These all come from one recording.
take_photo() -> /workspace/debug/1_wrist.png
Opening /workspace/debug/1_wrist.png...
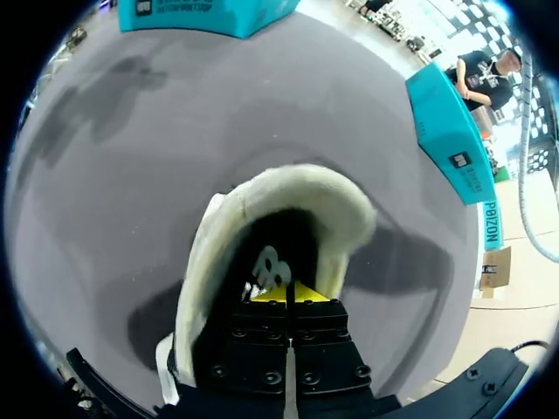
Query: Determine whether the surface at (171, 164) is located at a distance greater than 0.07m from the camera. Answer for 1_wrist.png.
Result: Yes
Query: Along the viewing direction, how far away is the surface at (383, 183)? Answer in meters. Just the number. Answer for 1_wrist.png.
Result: 0.24
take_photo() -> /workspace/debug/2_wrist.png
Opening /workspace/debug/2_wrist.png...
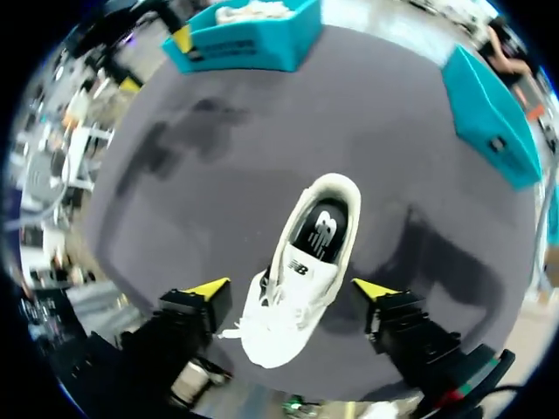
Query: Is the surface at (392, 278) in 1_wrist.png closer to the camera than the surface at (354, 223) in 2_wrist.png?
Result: No
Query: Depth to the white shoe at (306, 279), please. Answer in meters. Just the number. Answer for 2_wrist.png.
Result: 0.17
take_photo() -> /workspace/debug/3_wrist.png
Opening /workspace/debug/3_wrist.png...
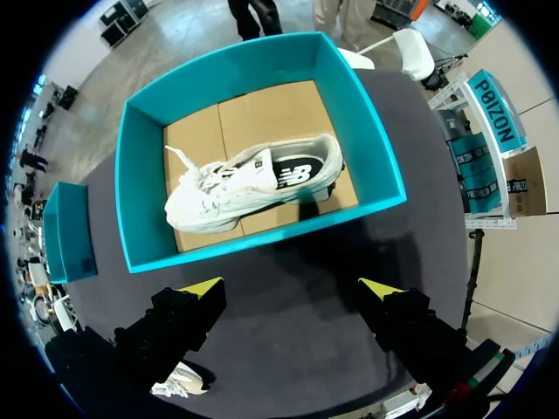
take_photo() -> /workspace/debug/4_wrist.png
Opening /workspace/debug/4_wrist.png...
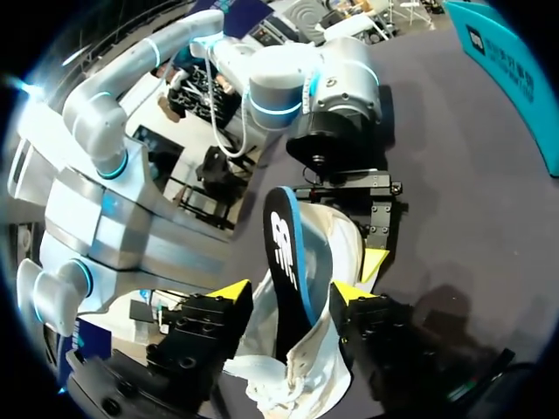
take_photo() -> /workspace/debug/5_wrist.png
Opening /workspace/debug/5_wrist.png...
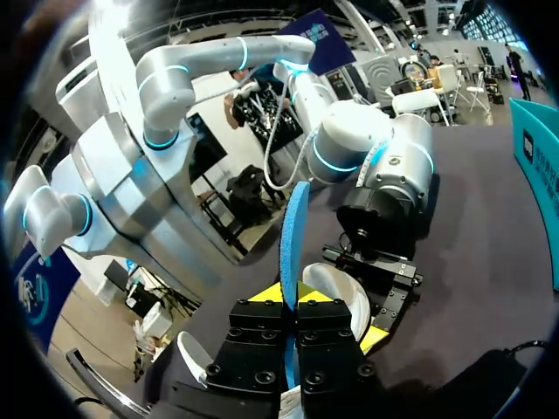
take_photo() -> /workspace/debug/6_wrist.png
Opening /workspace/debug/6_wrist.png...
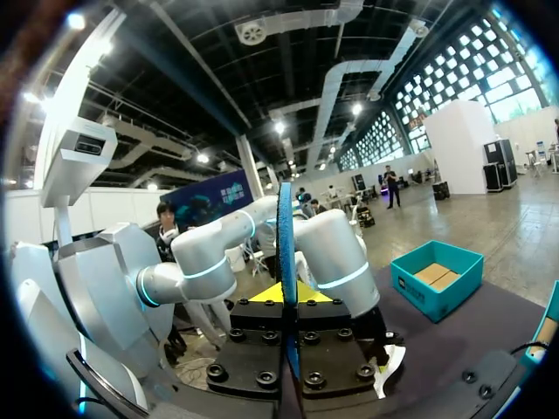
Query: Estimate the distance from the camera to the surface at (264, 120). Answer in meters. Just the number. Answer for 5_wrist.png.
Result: 1.41
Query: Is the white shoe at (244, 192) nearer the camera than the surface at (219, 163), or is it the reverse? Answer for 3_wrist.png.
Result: white shoe at (244, 192)
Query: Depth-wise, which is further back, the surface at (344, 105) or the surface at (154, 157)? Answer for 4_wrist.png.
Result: surface at (154, 157)
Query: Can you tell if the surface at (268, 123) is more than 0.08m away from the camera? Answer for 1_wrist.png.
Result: Yes
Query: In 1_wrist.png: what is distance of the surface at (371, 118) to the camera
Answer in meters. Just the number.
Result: 0.26
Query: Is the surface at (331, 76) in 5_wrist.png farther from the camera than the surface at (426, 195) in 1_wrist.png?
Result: Yes
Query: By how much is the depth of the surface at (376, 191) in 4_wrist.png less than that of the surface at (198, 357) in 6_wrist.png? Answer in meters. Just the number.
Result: 1.26
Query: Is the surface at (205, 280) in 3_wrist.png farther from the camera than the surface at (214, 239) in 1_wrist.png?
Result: Yes
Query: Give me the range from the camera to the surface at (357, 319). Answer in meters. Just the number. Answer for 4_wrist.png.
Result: 0.07
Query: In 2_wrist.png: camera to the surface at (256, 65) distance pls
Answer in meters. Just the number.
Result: 0.32
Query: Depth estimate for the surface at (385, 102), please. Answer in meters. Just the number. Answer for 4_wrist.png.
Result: 0.26
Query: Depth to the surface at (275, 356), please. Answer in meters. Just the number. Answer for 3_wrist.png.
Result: 0.31
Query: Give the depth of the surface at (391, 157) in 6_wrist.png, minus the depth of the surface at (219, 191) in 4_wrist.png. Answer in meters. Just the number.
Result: 4.52
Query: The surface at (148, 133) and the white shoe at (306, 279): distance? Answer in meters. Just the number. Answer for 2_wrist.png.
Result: 0.50
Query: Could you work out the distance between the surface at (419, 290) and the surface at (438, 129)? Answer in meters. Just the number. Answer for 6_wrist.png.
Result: 5.67
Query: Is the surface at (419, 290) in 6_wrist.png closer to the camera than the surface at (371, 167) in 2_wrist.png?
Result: No
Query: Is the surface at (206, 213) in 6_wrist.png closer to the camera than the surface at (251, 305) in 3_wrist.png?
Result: No
